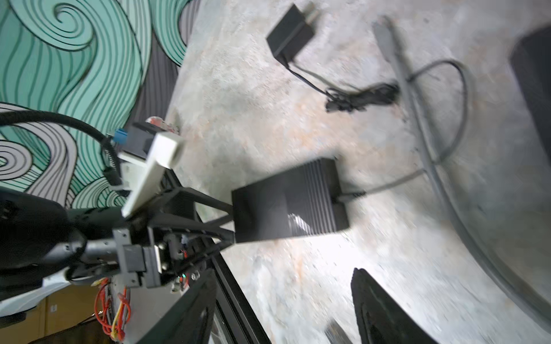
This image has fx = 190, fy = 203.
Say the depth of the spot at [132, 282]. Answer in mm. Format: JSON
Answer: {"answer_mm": 182}
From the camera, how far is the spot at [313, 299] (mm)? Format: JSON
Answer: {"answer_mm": 203}
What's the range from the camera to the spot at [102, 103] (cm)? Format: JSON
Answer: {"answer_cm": 44}
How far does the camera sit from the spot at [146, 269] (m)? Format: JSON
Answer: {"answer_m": 0.18}
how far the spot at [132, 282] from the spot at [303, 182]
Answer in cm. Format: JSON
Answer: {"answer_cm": 18}
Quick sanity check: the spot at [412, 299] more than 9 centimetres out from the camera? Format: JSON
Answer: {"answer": true}
